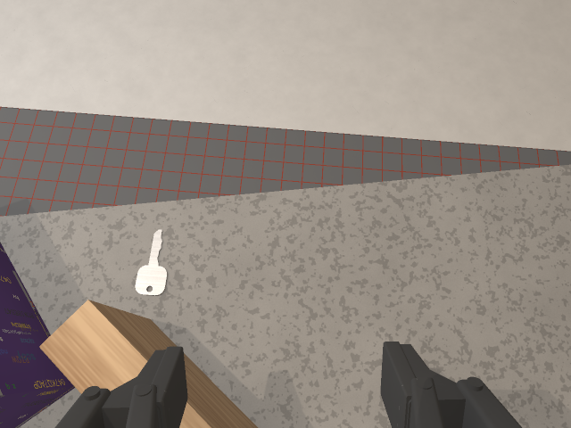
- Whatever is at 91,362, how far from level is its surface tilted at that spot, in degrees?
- 0 degrees.
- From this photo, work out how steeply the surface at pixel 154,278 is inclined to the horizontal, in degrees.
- 0 degrees.
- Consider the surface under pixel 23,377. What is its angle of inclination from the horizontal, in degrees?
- 90 degrees.
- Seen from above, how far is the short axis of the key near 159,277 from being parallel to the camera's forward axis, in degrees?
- 86 degrees.
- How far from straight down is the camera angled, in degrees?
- 19 degrees.
